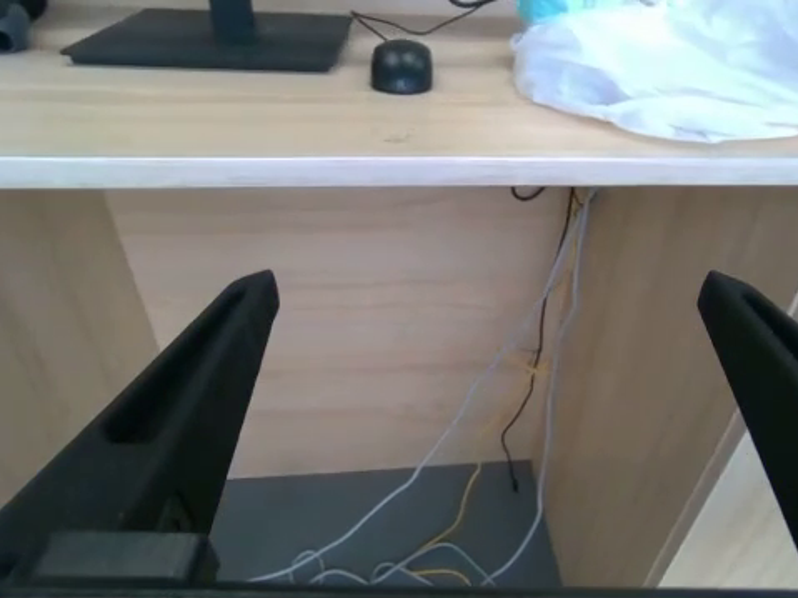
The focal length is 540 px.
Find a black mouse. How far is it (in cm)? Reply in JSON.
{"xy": [403, 72], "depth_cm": 43.1}
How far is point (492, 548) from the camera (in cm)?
107.5
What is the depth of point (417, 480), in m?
1.155
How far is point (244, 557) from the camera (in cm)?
103.6
